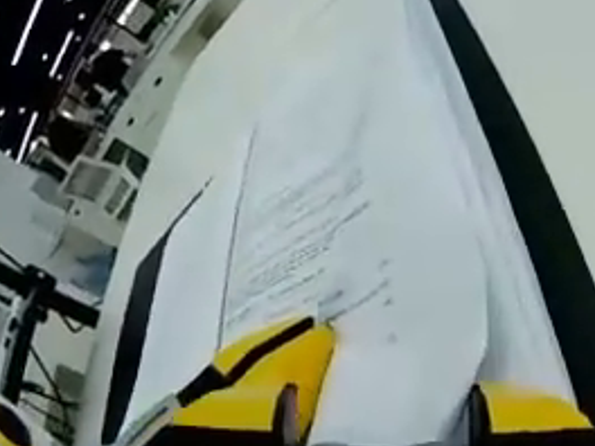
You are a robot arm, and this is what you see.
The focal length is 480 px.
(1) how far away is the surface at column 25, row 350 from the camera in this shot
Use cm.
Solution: 59.8 centimetres
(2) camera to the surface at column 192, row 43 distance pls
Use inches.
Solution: 107.6 inches
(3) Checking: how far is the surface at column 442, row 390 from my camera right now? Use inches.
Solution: 5.2 inches
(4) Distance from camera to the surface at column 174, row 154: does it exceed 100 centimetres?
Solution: No
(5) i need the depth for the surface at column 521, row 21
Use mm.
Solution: 191 millimetres
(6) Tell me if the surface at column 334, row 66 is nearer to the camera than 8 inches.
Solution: No
